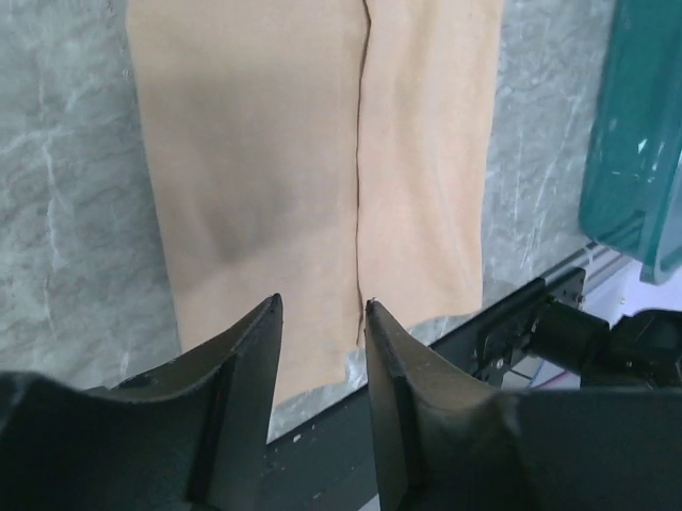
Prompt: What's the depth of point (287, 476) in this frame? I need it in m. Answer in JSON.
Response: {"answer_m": 0.280}

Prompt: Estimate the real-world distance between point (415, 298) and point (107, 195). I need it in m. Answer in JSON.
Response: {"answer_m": 0.216}

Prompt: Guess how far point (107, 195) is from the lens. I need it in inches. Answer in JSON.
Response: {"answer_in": 6.4}

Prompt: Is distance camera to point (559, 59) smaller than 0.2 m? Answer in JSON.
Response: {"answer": false}

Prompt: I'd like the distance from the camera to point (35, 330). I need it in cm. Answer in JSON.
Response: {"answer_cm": 16.2}

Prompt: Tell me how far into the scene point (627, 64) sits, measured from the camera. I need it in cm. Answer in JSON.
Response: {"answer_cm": 37.2}

